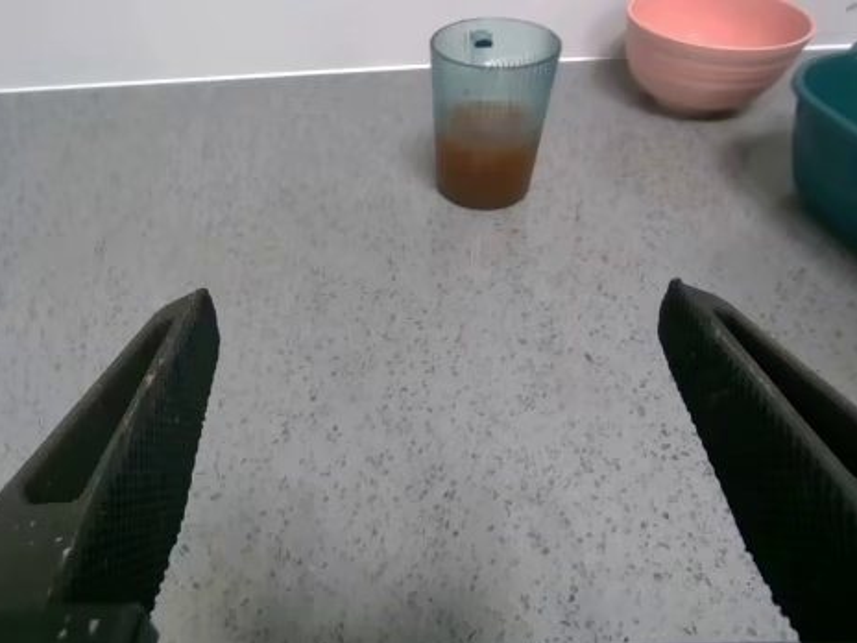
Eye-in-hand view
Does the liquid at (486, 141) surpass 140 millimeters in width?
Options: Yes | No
No
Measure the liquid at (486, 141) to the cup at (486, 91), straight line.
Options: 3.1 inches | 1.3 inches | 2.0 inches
1.3 inches
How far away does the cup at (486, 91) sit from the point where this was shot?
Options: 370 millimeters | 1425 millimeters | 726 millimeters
370 millimeters
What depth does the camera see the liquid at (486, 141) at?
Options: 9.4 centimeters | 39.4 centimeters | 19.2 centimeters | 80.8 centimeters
39.4 centimeters
